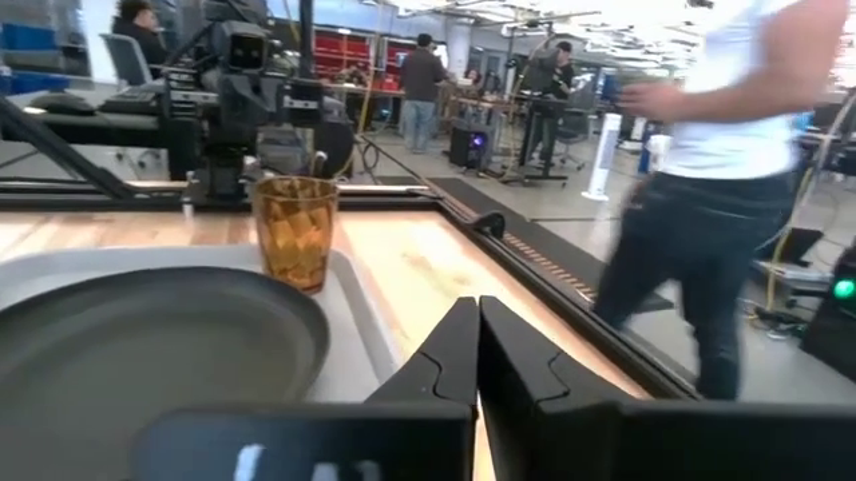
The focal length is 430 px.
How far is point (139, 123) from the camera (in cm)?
112.1
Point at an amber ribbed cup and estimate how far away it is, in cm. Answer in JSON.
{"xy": [296, 201], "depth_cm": 42.5}
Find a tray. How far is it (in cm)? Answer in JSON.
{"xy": [364, 360], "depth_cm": 36.5}
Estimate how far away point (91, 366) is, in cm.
31.0
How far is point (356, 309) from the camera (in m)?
0.43
